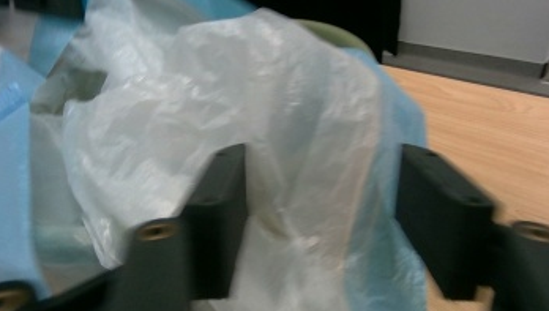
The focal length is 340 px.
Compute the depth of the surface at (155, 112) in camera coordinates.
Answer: 5 in
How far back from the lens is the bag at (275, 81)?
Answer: 5 in
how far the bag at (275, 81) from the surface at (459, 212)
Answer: 3 in
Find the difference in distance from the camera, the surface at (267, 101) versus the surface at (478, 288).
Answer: 2 in
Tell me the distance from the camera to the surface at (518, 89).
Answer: 57 in
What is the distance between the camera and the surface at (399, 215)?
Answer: 4 in
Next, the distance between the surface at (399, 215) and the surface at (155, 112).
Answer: 4 in
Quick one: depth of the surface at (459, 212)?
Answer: 3 in
